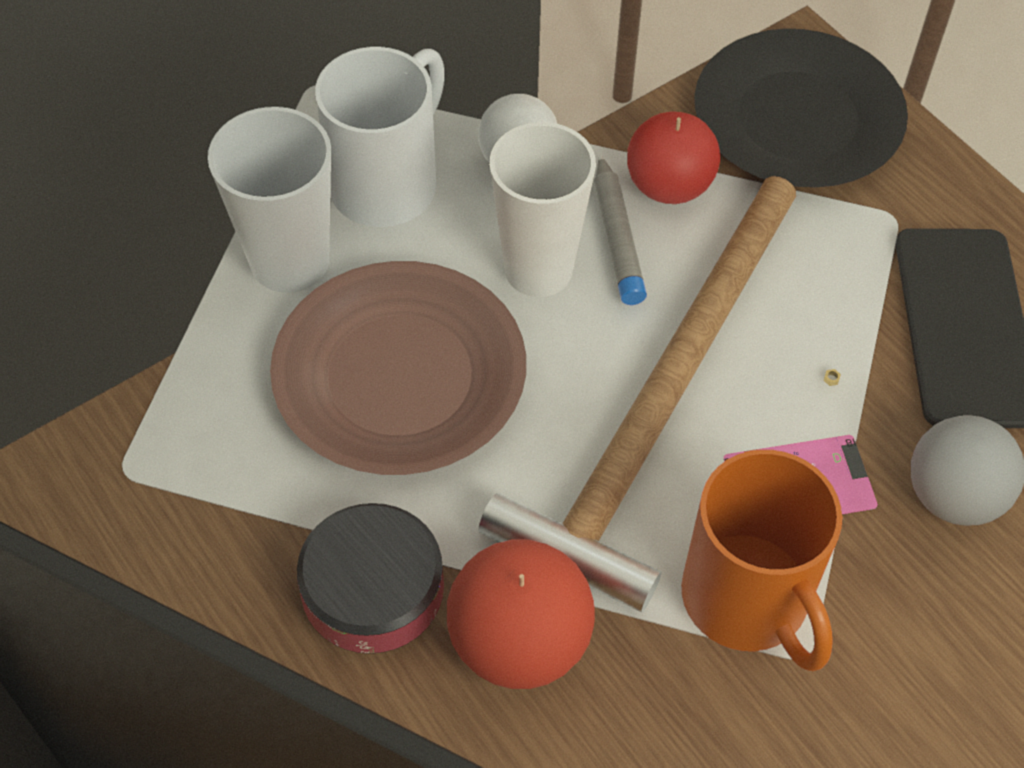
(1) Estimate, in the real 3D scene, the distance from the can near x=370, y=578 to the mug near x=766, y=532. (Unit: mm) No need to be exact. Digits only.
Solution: 241
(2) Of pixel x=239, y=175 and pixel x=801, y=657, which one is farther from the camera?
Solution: pixel x=239, y=175
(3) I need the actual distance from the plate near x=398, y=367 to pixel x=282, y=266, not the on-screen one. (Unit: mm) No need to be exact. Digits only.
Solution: 102
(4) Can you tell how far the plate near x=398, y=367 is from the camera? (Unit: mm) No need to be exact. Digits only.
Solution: 1007
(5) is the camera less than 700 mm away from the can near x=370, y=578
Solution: no
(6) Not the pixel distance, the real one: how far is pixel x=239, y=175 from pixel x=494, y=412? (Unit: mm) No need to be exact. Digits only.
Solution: 229
